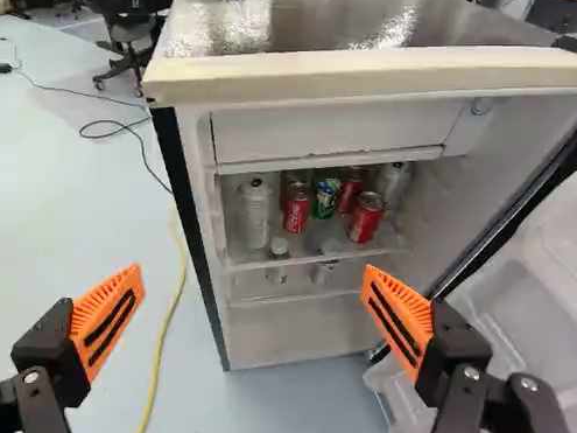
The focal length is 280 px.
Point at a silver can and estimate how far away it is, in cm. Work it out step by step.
Pixel: (255, 189)
Edges: (240, 212), (269, 212)
Size in the image = 269 - 240 = 29 px
True size: about 5.4 cm
Depth = focal length * true size / size in the image = 280 * 5.4 / 29 = 52.1 cm
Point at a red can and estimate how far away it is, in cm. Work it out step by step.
Pixel: (370, 203)
Edges: (356, 242), (374, 193)
Size in the image = sqrt((374 - 356)^2 + (242 - 193)^2) = 52 px
True size: about 10.8 cm
Depth = focal length * true size / size in the image = 280 * 10.8 / 52 = 58.2 cm
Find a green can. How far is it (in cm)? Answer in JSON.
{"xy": [325, 186], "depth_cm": 57.0}
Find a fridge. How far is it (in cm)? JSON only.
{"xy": [317, 84], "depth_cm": 22.3}
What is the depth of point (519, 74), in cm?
23.8
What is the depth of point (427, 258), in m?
0.544
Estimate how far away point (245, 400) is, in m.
0.711
